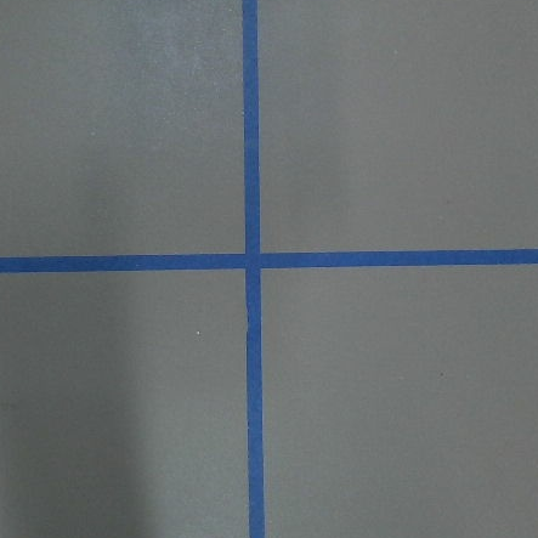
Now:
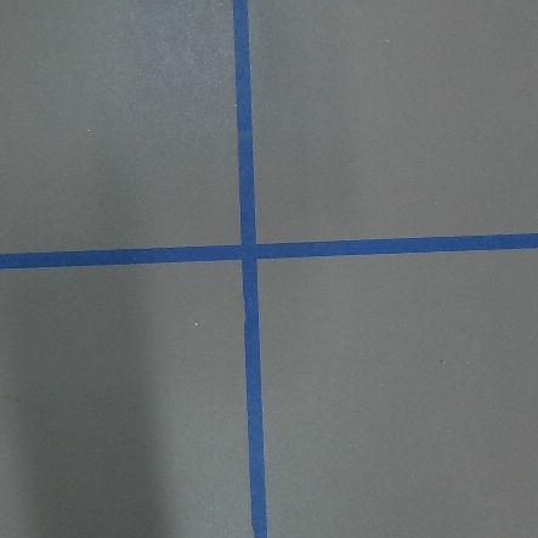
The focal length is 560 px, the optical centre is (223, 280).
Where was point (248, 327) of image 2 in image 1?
[250, 337]
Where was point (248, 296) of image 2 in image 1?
[251, 306]
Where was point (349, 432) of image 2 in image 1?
[348, 444]
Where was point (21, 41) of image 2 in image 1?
[25, 40]
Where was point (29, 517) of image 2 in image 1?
[23, 527]
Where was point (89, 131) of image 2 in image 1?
[93, 134]
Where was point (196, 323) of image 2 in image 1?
[197, 332]
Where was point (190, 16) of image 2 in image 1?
[198, 20]
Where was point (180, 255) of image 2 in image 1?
[183, 263]
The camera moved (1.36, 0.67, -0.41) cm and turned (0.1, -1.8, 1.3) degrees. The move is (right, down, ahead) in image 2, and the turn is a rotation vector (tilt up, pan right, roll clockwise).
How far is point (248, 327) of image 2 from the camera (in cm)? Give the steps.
In image 1: (250, 337)
Lens distortion: small
Corrected for the turn = (250, 337) rotated by (-0.1, 1.8, -1.3) degrees = (269, 337)
Shift in x = 269 - 248 = 21 px
Pixels from centre = 269 - 223 = 46 px
Depth = (focal length * move right - pixels from centre * move ahead) / shift = (560 * 1.36 - 46 * (-0.41)) / 21 = (761.6 - (-18.86)) / 21 = 780.46 / 21 = 37.2 cm
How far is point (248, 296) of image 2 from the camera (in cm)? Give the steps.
In image 1: (251, 306)
Lens distortion: small
Corrected for the turn = (251, 306) rotated by (-0.1, 1.8, -1.3) degrees = (269, 306)
Shift in x = 269 - 248 = 21 px
Pixels from centre = 269 - 223 = 46 px
Depth = (focal length * move right - pixels from centre * move ahead) / shift = (560 * 1.36 - 46 * (-0.41)) / 21 = (761.6 - (-18.86)) / 21 = 780.46 / 21 = 37.2 cm
